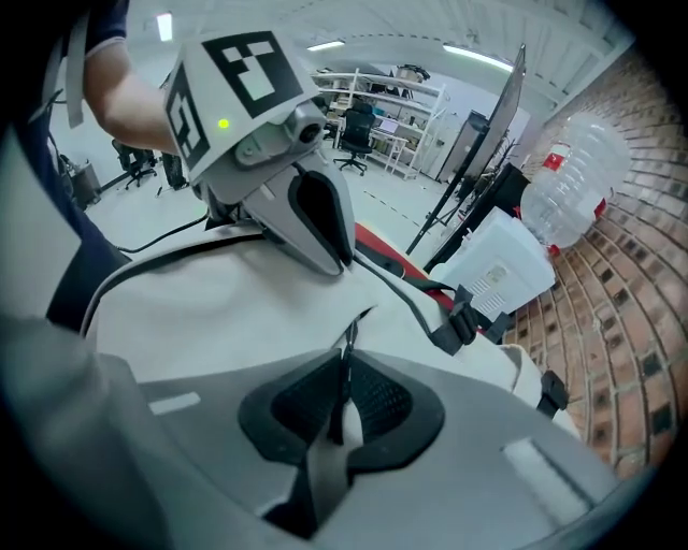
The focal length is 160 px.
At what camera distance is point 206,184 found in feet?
0.23

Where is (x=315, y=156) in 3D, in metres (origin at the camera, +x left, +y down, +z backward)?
(0.028, -0.096, -0.120)

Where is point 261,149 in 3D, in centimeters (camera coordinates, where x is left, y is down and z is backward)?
(5.2, -7.2, -7.8)

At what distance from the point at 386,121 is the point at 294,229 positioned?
3.60m

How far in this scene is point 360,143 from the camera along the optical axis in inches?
98.79

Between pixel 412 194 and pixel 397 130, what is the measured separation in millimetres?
1310

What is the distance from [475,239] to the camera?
0.49 metres

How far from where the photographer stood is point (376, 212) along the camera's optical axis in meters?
2.10

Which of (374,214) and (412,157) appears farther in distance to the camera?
(412,157)

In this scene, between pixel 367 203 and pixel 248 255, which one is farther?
pixel 367 203

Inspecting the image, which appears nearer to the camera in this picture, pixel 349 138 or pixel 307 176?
pixel 307 176

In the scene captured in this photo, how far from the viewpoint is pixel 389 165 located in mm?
3033

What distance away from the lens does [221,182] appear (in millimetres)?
73

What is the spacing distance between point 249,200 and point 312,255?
2.38 inches

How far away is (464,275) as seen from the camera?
0.52 meters

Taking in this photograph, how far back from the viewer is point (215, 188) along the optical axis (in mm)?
72

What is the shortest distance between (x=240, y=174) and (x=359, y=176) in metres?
3.01
